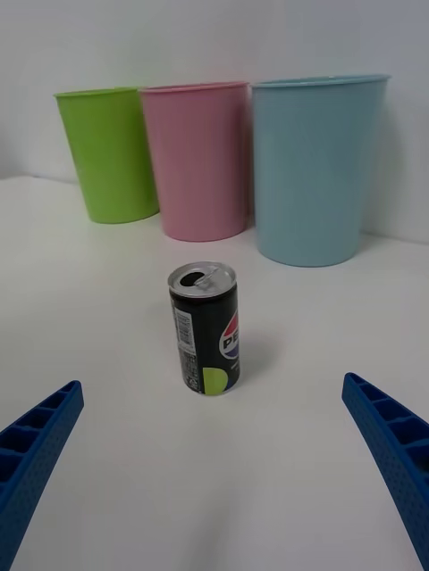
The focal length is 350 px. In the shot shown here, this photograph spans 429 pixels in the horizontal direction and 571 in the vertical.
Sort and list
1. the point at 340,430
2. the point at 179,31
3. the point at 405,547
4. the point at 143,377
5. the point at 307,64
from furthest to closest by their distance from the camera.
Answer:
1. the point at 179,31
2. the point at 307,64
3. the point at 143,377
4. the point at 340,430
5. the point at 405,547

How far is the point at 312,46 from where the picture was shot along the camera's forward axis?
18.98 inches

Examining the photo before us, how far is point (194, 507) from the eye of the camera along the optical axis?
0.726ft

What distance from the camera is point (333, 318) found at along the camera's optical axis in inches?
14.85

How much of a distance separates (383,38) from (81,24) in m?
0.561

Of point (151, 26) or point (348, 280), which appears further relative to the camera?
point (151, 26)

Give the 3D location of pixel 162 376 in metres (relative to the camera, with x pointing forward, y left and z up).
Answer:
(0.320, 0.044, -0.081)

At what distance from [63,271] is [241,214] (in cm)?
29.2

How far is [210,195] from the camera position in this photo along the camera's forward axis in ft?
1.746

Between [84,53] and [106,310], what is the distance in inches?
23.30

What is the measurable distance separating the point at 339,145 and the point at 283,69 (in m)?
0.210

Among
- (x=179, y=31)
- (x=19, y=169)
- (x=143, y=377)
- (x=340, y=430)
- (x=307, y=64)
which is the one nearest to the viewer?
(x=340, y=430)

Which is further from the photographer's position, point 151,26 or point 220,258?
point 151,26

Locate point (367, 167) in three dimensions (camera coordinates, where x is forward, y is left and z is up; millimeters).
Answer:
(427, -192, 148)

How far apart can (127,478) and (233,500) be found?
7.4cm

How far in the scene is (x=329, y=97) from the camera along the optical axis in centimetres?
36.4

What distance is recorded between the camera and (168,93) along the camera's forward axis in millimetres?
457

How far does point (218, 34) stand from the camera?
21.42 inches

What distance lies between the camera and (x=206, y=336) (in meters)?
0.263

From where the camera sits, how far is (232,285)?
257mm

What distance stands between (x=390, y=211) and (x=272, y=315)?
0.925 feet

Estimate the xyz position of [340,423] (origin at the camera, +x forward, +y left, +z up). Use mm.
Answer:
(267, -99, -103)

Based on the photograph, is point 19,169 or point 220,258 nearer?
point 220,258
